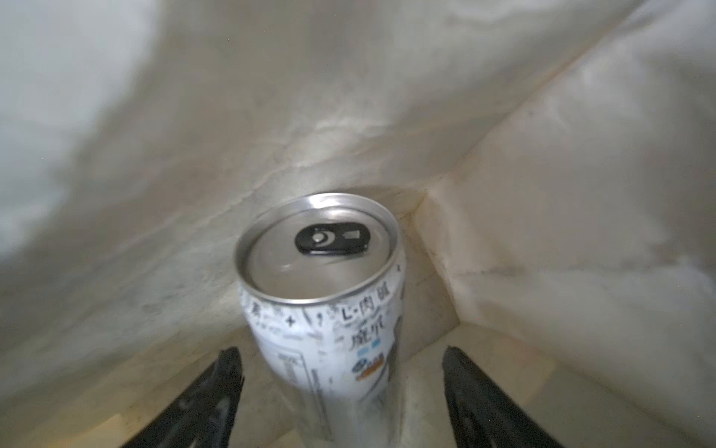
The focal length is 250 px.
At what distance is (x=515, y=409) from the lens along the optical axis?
6.3 cm

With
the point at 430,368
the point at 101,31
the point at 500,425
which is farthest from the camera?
the point at 430,368

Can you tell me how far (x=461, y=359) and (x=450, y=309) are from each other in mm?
129

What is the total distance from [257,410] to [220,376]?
12.6 cm

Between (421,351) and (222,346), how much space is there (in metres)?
0.147

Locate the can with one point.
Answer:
(322, 271)

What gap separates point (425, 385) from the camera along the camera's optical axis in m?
0.178

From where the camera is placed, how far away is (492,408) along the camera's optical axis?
0.065m

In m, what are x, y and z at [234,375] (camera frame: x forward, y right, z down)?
(0.088, -0.039, 0.051)

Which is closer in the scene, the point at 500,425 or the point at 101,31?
the point at 101,31

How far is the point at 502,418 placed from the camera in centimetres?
6.2

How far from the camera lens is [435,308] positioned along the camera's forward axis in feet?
0.660

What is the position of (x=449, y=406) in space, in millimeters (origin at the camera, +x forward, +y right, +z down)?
(92, 38, 64)

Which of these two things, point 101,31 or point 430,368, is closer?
point 101,31

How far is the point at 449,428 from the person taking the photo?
0.166 m

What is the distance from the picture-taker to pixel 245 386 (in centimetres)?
18.1

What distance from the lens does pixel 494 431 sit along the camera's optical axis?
6.5 cm

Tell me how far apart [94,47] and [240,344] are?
0.636 ft
